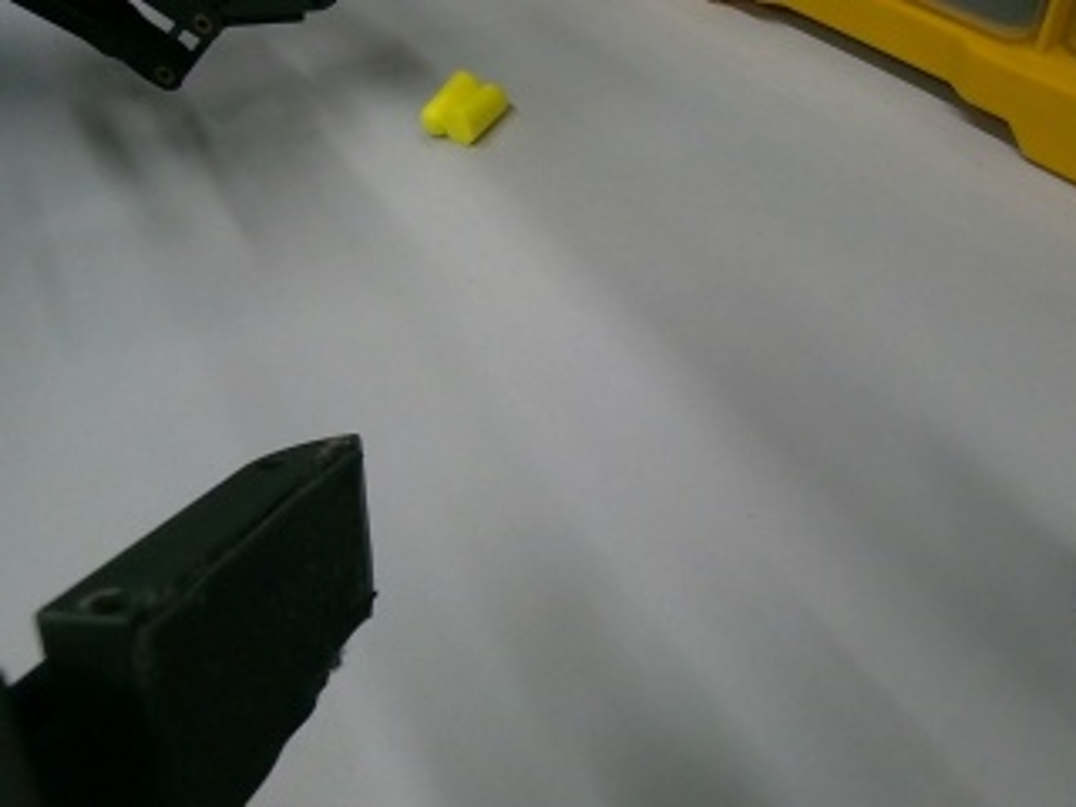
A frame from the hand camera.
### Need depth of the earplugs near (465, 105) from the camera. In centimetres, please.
24.4 centimetres.

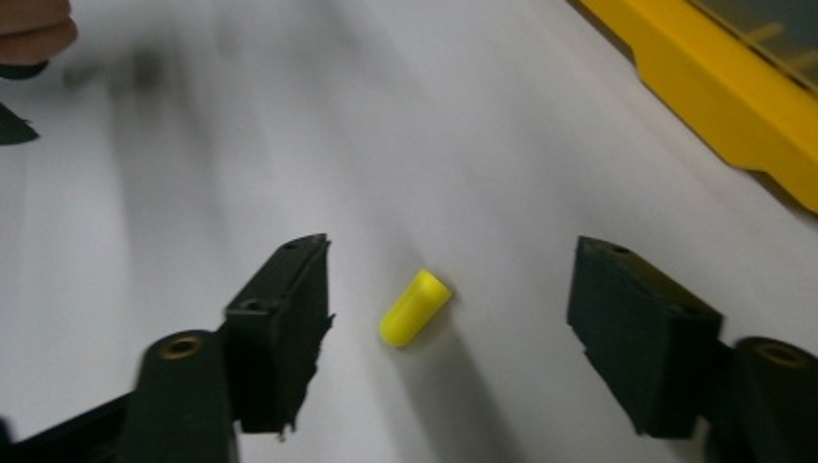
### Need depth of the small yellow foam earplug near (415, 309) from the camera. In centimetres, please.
12.8 centimetres.

